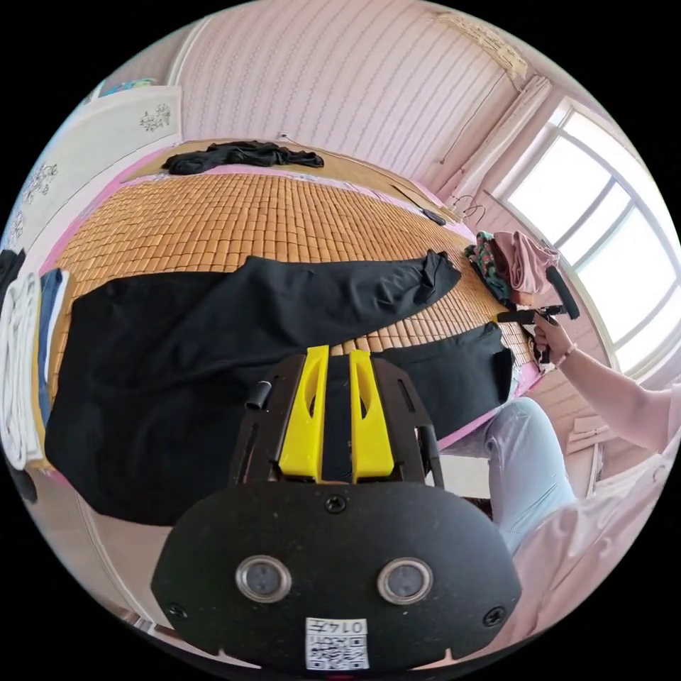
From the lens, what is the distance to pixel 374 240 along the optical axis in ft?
2.055

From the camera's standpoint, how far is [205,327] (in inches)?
11.30

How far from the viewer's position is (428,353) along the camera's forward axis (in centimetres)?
44.6

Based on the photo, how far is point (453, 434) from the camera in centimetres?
39.5

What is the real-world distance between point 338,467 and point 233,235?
553mm

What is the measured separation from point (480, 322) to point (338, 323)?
22.18 inches

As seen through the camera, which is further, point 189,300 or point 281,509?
point 189,300

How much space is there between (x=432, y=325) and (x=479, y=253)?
0.723m

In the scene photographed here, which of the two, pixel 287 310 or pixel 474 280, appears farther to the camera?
pixel 474 280

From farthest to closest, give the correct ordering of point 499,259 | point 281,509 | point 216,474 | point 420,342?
point 499,259 → point 420,342 → point 216,474 → point 281,509

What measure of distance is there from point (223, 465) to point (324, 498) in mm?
260

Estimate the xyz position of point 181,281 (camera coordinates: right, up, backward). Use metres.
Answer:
(-0.317, 0.127, -0.302)

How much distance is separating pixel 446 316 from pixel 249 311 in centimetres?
52.7

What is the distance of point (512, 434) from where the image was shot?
44.6cm

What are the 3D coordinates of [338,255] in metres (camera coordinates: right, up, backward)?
(-0.018, 0.248, -0.512)

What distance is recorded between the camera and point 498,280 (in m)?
0.768

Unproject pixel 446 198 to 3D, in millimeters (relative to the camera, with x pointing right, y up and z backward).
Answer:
(1214, 1764, -1812)

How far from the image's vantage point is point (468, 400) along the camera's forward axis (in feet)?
1.420

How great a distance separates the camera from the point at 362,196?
0.838 meters

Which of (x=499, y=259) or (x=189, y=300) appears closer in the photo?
(x=189, y=300)

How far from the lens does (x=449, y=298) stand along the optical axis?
614mm

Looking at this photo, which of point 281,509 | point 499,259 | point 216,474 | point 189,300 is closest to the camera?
point 281,509

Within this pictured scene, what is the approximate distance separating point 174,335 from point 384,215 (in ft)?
2.983
